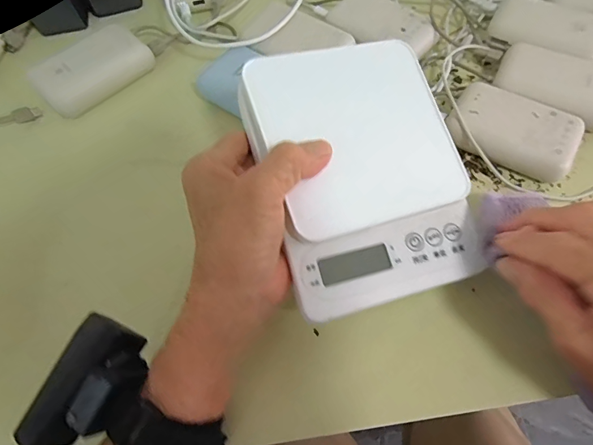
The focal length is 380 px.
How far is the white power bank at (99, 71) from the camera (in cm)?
36.5
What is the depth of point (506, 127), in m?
0.31
